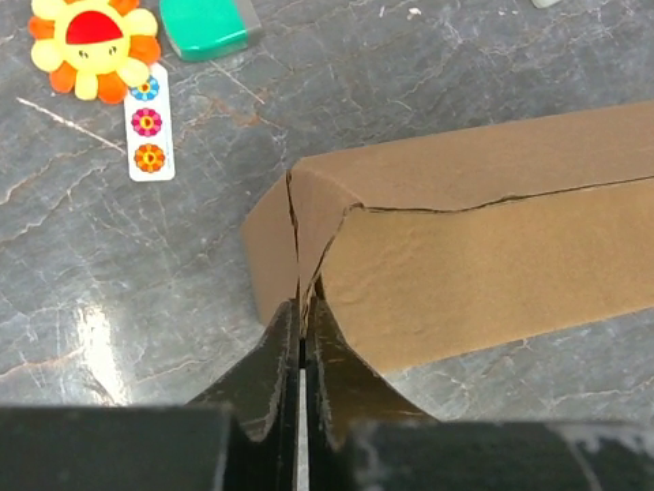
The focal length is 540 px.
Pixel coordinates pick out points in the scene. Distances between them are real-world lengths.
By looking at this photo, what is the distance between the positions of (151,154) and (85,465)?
0.992 ft

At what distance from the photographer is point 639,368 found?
0.380m

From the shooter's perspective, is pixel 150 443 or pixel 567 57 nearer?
pixel 150 443

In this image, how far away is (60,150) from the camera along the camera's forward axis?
0.995ft

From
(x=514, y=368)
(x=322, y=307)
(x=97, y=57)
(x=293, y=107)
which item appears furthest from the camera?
(x=514, y=368)

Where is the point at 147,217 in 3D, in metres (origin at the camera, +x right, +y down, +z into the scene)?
(-0.106, -0.017, 0.312)

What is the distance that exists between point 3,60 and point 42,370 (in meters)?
0.179

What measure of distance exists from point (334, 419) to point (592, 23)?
0.413 m

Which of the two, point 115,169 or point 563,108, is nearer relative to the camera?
point 115,169

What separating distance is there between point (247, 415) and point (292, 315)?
5.7 cm

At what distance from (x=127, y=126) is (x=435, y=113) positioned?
196 millimetres

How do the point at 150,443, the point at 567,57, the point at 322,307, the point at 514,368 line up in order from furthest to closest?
the point at 567,57, the point at 514,368, the point at 322,307, the point at 150,443

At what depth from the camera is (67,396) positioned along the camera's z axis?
296 millimetres

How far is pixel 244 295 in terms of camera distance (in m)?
0.322

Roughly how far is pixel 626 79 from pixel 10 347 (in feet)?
1.461

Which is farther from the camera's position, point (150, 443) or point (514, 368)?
point (514, 368)

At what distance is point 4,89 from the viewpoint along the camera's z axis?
0.299 m

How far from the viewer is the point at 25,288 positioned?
295mm

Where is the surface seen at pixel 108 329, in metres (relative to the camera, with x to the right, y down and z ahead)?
(-0.126, 0.048, 0.303)

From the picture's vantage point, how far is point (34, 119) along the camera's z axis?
301mm

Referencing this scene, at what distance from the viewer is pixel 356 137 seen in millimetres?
344

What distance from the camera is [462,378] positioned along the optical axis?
350mm

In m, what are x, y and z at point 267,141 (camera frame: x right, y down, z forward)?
(-0.037, -0.065, 0.331)
